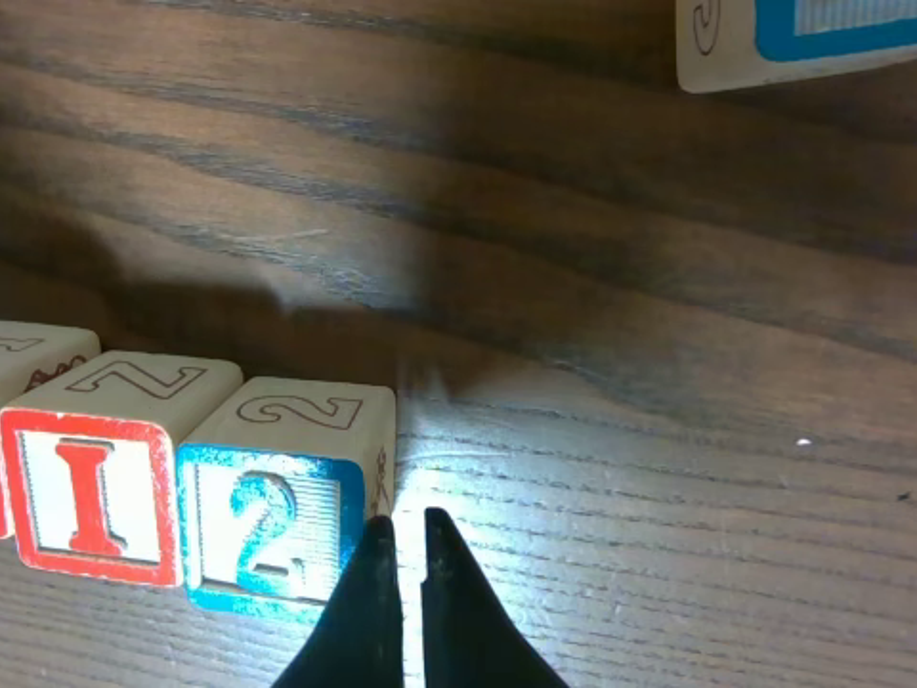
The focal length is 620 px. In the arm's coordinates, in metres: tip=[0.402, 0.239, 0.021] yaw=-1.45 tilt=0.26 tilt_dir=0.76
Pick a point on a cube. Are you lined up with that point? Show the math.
Cube: at (285, 461)
Going straight down, the gripper lands at: (410, 486)
Offset right in the picture ≈ -0.014 m
Offset up in the picture ≈ 0.018 m
Picture right, in the arm's axes = (cos(yaw), sin(yaw)) = (cos(-1.45), sin(-1.45)) = (0.121, -0.993)
Picture up, in the arm's axes = (-sin(yaw), cos(yaw)) = (0.993, 0.121)
Move = offset right × picture right + offset up × picture up = -0.014 × (0.121, -0.993) + 0.018 × (0.993, 0.121) = (0.016, 0.016) m
Target = tip + move = (0.402, 0.239) + (0.016, 0.016) = (0.418, 0.255) m
Length of the move = √(0.016² + 0.016²) = 0.023 m
Lined up (within 0.02 m)? 0.023 ≥ 0.02, so no
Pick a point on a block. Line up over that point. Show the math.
Block: at (94, 429)
Going straight down, the gripper lands at: (410, 486)
Offset right in the picture ≈ -0.045 m
Offset up in the picture ≈ 0.022 m
Picture right, in the arm's axes = (cos(yaw), sin(yaw)) = (cos(-1.45), sin(-1.45)) = (0.121, -0.993)
Picture up, in the arm's axes = (-sin(yaw), cos(yaw)) = (0.993, 0.121)
Move = offset right × picture right + offset up × picture up = -0.045 × (0.121, -0.993) + 0.022 × (0.993, 0.121) = (0.016, 0.047) m
Target = tip + move = (0.402, 0.239) + (0.016, 0.047) = (0.418, 0.286) m
Length of the move = √(0.016² + 0.047²) = 0.050 m
Lined up already (within 0.02 m)? 0.050 ≥ 0.02, so no
